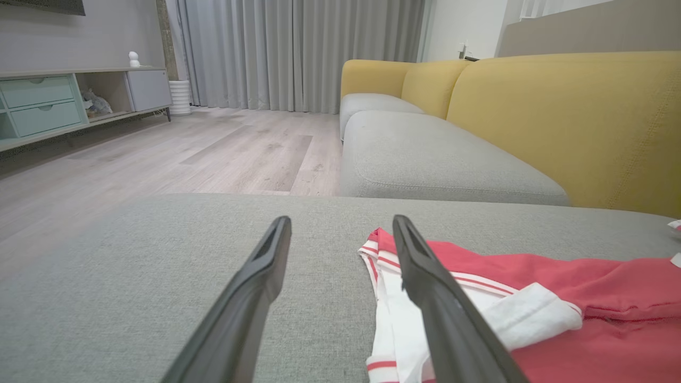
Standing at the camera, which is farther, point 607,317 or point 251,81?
point 251,81

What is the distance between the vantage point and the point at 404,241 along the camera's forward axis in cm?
9.1

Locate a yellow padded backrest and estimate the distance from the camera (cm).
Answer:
[574, 122], 68.5 cm

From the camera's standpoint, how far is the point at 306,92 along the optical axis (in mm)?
3407

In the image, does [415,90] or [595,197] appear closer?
[595,197]

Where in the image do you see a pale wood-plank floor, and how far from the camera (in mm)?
[213, 148], 1833 mm

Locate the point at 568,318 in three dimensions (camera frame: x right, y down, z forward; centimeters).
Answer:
(15.6, 7.9, 17.0)

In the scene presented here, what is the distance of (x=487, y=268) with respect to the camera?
0.228 m

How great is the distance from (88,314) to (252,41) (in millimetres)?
3708

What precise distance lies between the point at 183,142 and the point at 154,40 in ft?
5.321

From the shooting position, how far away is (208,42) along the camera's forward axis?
124.05 inches

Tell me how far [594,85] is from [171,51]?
340.4 centimetres

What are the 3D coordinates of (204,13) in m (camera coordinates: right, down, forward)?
(-1.627, -2.269, 3.016)

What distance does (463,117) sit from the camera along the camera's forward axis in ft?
4.341

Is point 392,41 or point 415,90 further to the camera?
point 392,41

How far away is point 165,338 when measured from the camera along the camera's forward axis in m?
0.188

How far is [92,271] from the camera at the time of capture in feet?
0.825

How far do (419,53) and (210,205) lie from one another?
137.19 inches

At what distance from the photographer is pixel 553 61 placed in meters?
0.809
